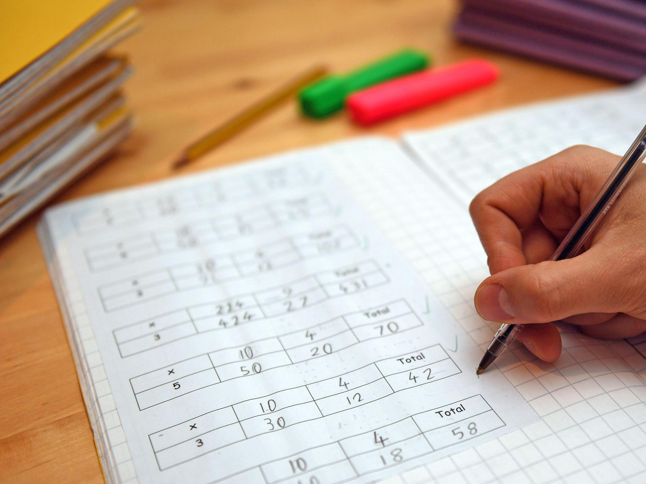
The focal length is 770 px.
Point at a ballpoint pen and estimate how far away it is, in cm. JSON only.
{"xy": [628, 164], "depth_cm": 27.2}
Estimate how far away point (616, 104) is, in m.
0.461
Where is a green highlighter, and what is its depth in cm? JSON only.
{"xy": [356, 81], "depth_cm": 46.3}
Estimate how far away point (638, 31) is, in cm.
47.5
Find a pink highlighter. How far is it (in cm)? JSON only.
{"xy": [418, 91], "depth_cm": 45.7}
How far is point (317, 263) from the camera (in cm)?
33.5
